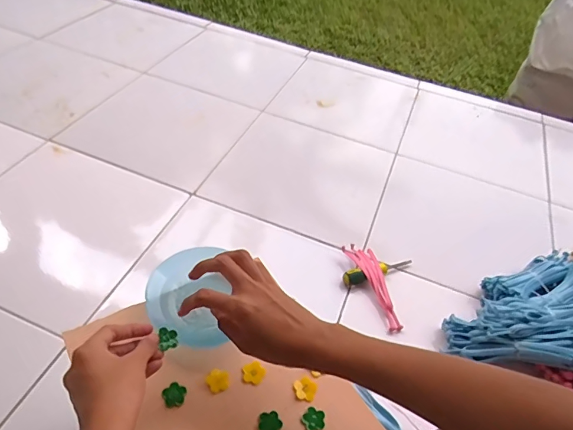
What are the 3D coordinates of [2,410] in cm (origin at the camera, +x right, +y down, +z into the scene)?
(-39.8, 27.4, 59.8)

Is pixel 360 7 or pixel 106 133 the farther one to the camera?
pixel 360 7

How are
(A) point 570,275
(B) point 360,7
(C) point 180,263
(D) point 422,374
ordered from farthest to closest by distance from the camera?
(B) point 360,7, (A) point 570,275, (C) point 180,263, (D) point 422,374

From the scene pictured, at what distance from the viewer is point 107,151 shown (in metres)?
1.119

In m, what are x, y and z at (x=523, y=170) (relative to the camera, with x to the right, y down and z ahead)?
(0.675, -0.127, 1.256)

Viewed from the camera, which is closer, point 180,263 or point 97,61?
point 180,263

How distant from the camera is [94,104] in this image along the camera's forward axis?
1.100 m

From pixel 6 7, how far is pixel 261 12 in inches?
43.10

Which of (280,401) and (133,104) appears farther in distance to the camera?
(133,104)

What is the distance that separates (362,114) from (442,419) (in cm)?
125.2

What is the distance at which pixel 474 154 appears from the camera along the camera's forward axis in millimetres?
1346

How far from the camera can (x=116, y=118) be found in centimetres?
112.1

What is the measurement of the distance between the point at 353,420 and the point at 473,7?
2648 millimetres

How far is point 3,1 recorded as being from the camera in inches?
59.95

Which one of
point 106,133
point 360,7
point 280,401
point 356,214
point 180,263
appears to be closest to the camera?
point 280,401

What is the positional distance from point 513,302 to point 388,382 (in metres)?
0.532

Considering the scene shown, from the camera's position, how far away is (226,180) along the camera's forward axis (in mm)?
2386

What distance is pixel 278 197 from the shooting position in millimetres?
2394

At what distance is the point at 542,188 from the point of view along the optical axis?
47.29 inches

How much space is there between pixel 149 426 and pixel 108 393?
121 millimetres

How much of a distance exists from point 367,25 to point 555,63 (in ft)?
3.157

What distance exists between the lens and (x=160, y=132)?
46.68 inches

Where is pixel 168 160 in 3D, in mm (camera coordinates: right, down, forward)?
(-330, -152, 1204)
